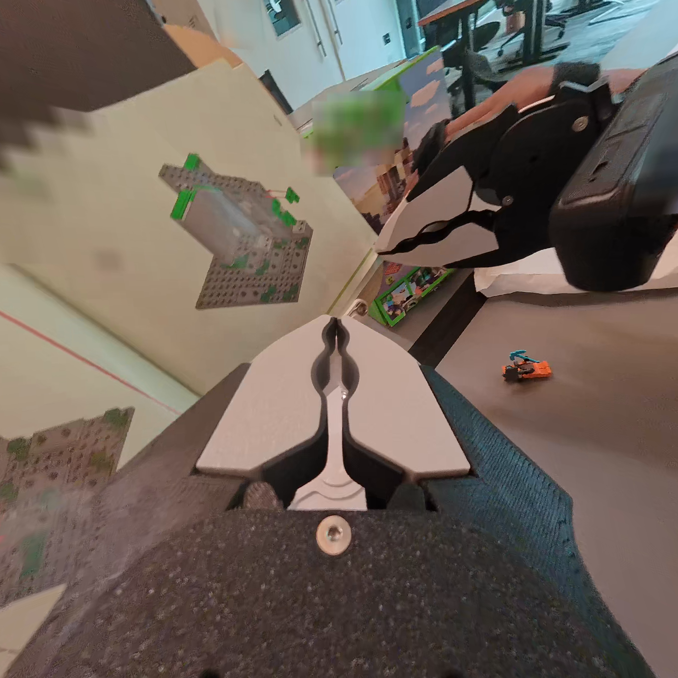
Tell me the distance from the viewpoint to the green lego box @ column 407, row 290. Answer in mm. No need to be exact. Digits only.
424

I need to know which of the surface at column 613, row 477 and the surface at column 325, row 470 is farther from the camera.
surface at column 325, row 470

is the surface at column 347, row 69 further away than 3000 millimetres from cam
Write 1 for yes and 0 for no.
1

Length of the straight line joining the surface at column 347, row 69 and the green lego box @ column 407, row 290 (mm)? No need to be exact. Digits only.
5674

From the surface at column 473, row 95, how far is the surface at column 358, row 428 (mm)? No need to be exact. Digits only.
3517

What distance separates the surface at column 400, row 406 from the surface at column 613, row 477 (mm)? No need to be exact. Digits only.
282

